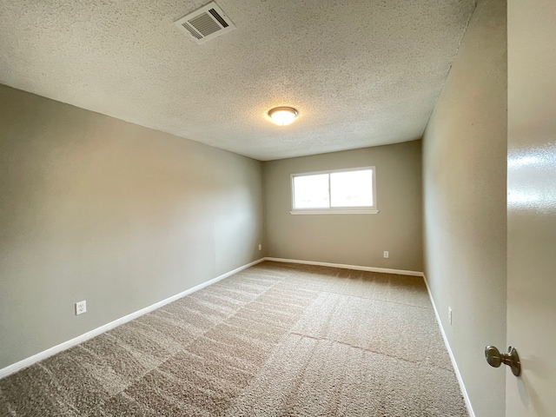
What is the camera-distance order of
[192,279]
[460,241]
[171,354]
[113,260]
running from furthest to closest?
1. [192,279]
2. [113,260]
3. [171,354]
4. [460,241]

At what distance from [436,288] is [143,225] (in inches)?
134

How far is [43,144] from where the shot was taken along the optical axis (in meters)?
1.89

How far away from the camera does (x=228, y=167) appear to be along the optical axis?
3938 mm

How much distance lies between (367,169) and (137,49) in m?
3.62

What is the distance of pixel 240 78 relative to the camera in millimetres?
1722

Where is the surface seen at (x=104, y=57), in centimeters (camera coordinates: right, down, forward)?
(-116, -101, 145)

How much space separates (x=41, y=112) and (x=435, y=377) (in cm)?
380

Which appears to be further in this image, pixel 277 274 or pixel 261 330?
pixel 277 274

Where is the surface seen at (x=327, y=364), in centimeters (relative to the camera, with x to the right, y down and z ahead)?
(39, 122, 169)

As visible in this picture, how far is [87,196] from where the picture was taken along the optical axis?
2160 mm

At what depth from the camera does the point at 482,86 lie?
1030 millimetres

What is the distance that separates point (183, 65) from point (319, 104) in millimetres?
1271

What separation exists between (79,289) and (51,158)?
1.25m

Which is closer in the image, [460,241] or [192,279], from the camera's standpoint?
[460,241]

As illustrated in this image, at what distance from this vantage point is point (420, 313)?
242 cm

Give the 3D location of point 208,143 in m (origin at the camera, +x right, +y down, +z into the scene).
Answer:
(-1.12, -1.04, 3.48)

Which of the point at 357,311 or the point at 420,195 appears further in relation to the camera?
the point at 420,195

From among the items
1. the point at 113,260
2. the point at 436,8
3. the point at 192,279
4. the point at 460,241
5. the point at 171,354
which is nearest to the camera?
the point at 436,8

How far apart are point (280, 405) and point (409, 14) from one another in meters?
2.39

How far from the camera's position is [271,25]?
1.22m

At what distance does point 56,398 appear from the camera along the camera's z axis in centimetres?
145

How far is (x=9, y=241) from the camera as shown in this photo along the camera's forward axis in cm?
172
